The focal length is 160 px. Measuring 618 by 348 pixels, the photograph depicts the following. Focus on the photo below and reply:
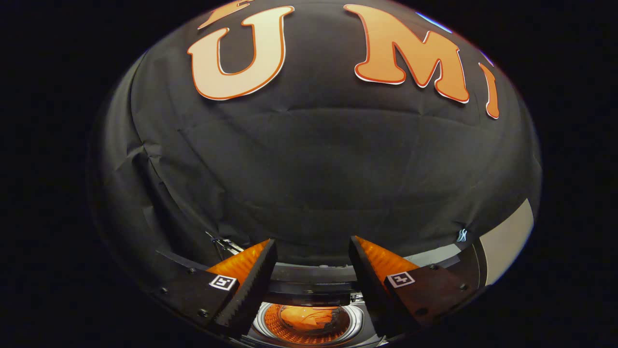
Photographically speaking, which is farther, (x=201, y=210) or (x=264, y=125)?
(x=201, y=210)

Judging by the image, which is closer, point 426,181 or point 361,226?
point 426,181

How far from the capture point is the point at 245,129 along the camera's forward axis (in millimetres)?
337

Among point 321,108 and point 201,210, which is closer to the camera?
point 321,108

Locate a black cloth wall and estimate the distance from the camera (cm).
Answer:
(309, 174), 40.7 cm

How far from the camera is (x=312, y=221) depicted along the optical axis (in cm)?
50.8

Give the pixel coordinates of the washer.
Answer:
(309, 321)

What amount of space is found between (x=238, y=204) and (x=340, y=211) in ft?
1.184

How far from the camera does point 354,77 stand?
0.244 meters

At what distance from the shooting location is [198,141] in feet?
1.204

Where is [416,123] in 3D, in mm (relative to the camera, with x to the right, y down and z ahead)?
(250, -149, 292)

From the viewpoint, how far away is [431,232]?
539 millimetres

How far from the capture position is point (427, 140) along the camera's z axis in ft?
1.039

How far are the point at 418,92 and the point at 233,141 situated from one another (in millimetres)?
483

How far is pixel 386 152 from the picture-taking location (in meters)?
0.350

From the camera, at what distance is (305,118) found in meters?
0.314

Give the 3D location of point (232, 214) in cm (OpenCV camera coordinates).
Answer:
(-32.3, 17.5, 54.6)

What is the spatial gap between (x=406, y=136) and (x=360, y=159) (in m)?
0.139

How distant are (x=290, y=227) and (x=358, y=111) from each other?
481mm
